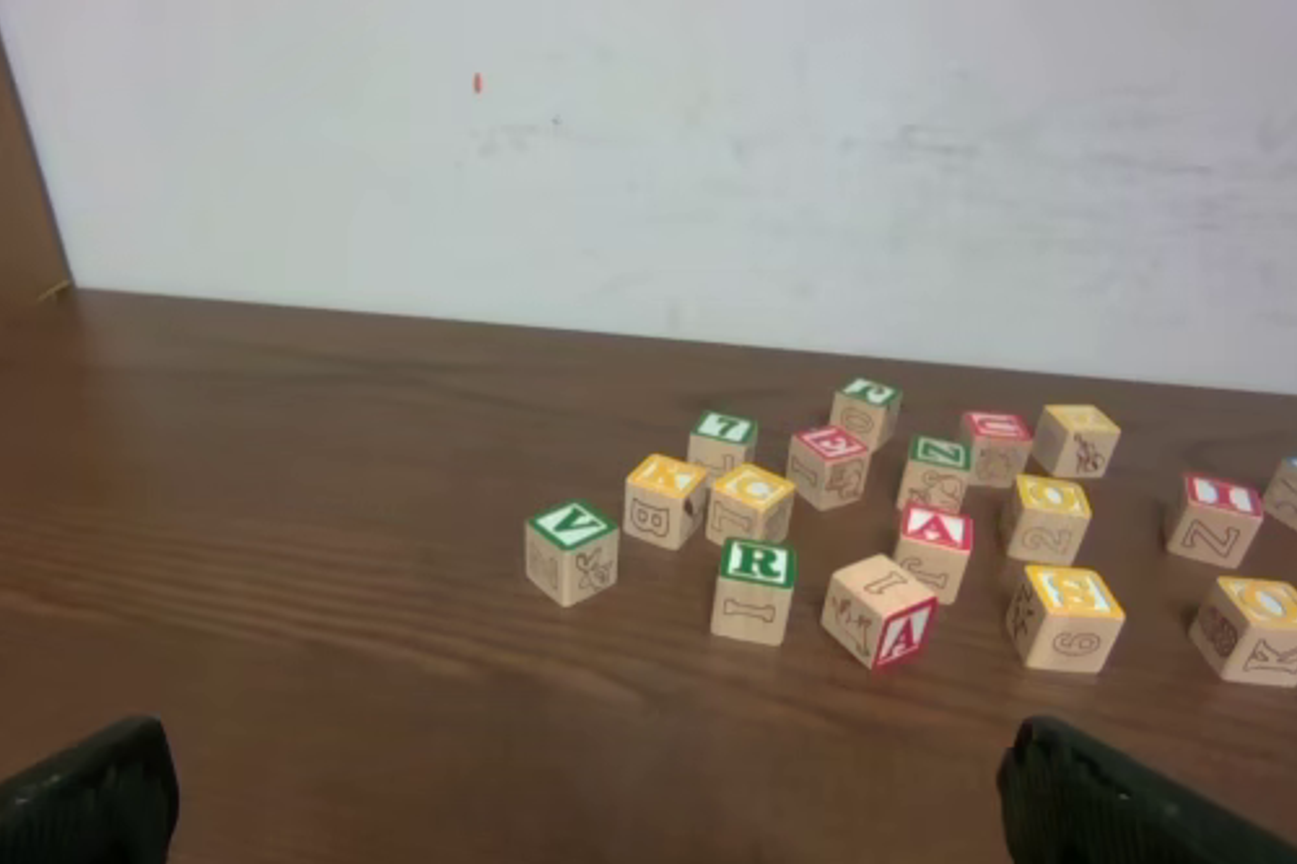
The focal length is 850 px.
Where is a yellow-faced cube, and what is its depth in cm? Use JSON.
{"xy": [665, 491], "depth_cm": 38.8}
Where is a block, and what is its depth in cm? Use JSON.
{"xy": [1259, 631], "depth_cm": 31.9}
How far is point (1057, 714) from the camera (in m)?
0.317
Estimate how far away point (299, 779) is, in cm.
28.7
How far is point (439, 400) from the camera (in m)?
0.528
